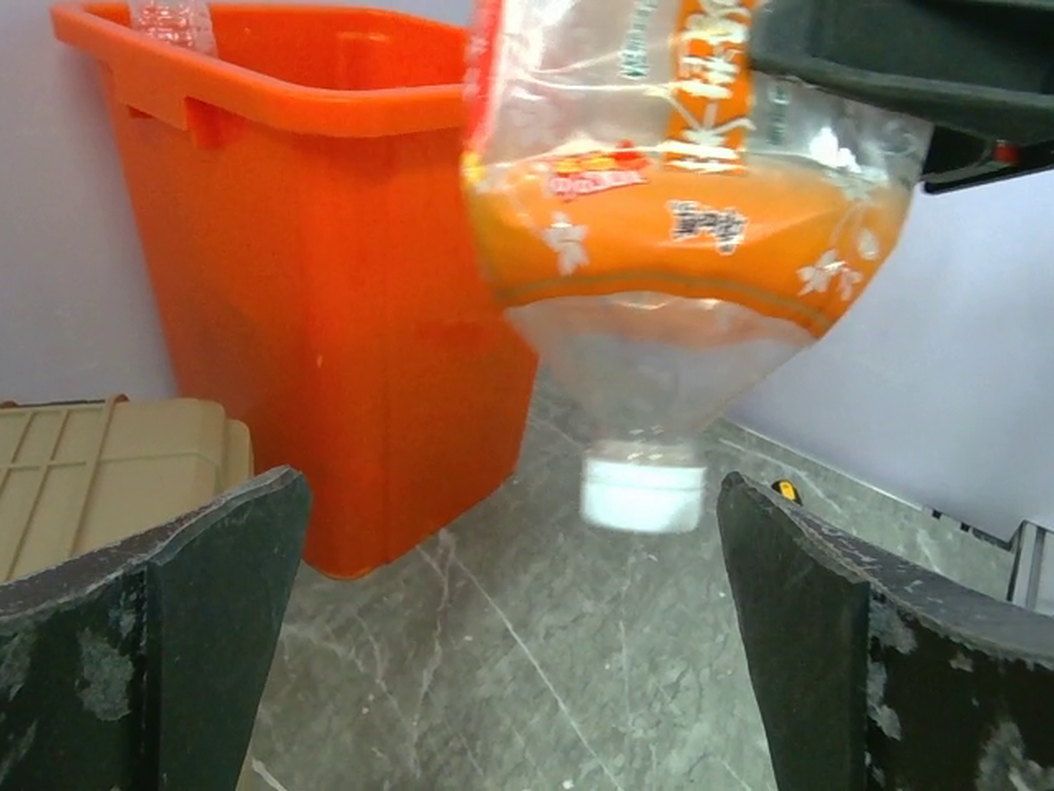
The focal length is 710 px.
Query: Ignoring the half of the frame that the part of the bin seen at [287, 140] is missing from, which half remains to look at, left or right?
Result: Left.
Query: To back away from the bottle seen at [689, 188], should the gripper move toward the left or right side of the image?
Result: Left.
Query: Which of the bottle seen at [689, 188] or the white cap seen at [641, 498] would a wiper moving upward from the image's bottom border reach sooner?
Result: The white cap.
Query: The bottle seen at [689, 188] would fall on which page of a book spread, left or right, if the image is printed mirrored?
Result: Left.
